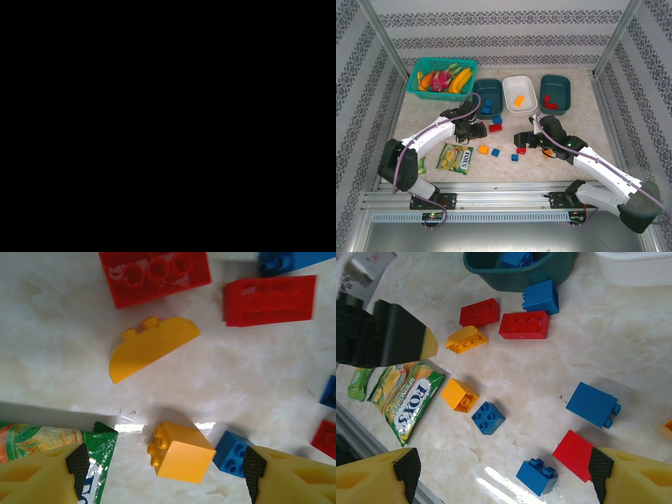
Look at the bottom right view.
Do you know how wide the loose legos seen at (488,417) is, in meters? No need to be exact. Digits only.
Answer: 0.04
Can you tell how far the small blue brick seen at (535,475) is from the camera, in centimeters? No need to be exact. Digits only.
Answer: 21
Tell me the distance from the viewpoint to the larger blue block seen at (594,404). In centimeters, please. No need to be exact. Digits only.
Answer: 20
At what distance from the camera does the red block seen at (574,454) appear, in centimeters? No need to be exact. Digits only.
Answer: 20
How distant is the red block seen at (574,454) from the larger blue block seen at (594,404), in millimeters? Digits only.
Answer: 52
